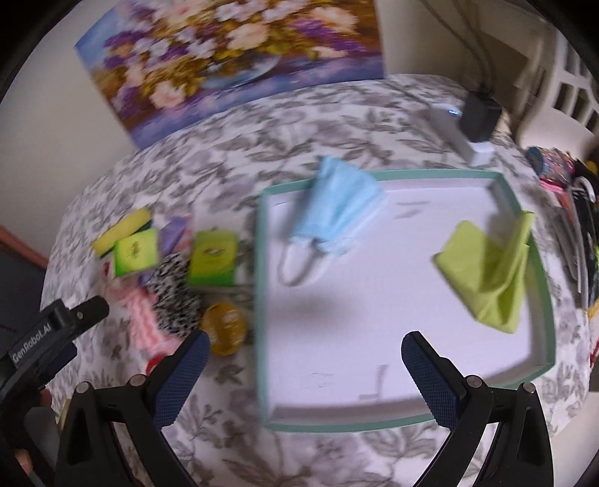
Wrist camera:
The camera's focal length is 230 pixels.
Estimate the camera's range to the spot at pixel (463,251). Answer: The spot at pixel (463,251) sits about 19.0 cm away.
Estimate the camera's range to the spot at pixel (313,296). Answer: The spot at pixel (313,296) sits about 20.8 cm away.
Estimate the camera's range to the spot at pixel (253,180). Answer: The spot at pixel (253,180) sits about 27.9 cm away.
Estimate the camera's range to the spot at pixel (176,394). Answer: The spot at pixel (176,394) sits about 6.8 cm away.
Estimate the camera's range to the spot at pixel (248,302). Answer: The spot at pixel (248,302) sits about 22.2 cm away.
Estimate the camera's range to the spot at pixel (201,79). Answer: The spot at pixel (201,79) sits about 30.7 cm away.
